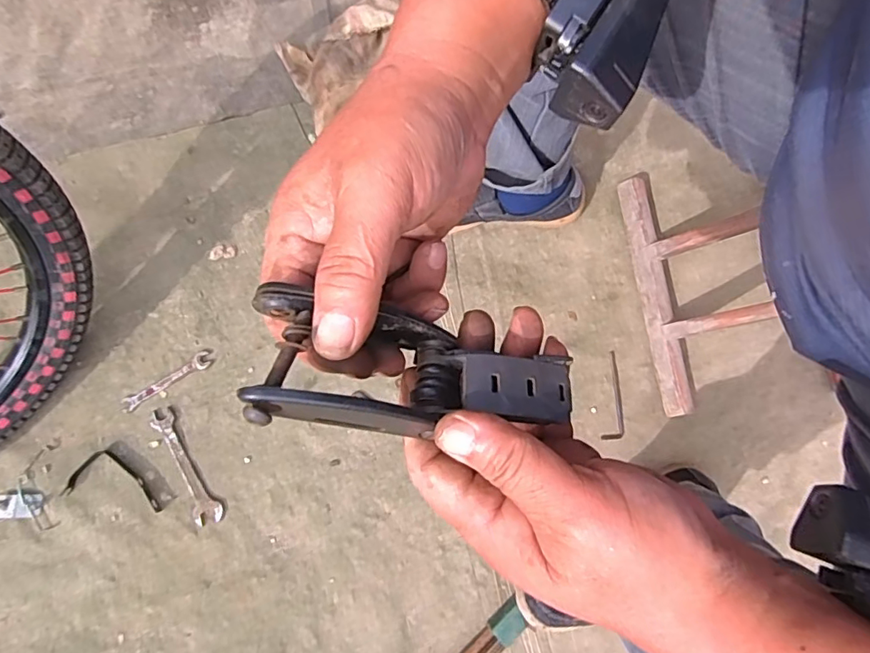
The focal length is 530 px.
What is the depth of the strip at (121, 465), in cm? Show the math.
Edges: (61, 491), (162, 509)
Actual size across the view ≈ 12.2 cm
Size in pixels = √((162 − 61)² + (509 − 491)²) = 103 px
Distance = focal length × actual size ÷ size in pixels = 530 × 12.2 ÷ 103 = 62.8 cm
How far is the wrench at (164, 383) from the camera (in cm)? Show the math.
Edges: (122, 406), (213, 354)
Actual size across the view ≈ 13.1 cm
Size in pixels = √((213 − 122)² + (406 − 354)²) = 105 px
Distance = focal length × actual size ÷ size in pixels = 530 × 13.1 ÷ 105 = 66.1 cm
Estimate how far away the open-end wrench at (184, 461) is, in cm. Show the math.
Edges: (162, 407), (215, 523)
Actual size across the view ≈ 15.5 cm
Size in pixels = √((215 − 162)² + (523 − 407)²) = 128 px
Distance = focal length × actual size ÷ size in pixels = 530 × 15.5 ÷ 128 = 64.2 cm
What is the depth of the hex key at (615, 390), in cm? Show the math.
Edges: (613, 350), (603, 440)
Actual size across the view ≈ 12.0 cm
Size in pixels = √((613 − 603)² + (440 − 350)²) = 91 px
Distance = focal length × actual size ÷ size in pixels = 530 × 12.0 ÷ 91 = 69.9 cm
